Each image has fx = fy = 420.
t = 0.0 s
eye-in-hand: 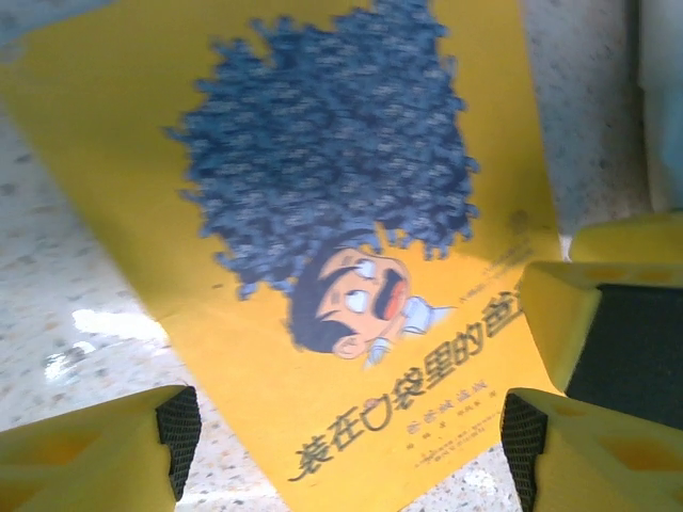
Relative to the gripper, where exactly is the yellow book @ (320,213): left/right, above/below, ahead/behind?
Left 0.9 cm, then up 2.4 cm, then forward 5.7 cm
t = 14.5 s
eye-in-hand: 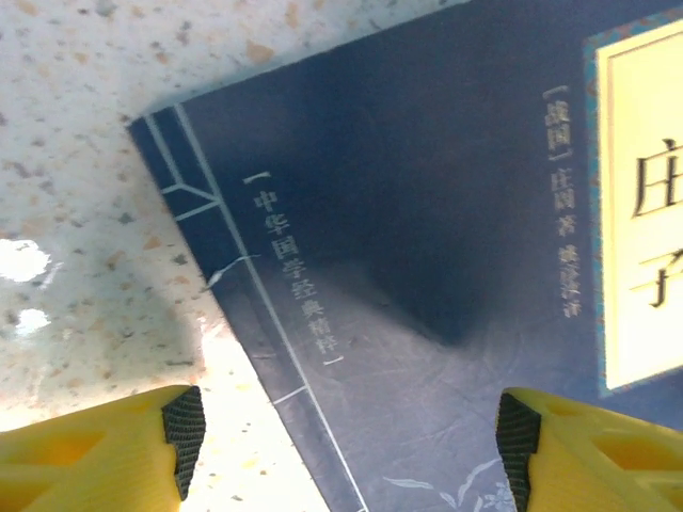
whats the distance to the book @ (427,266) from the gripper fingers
3.7 cm
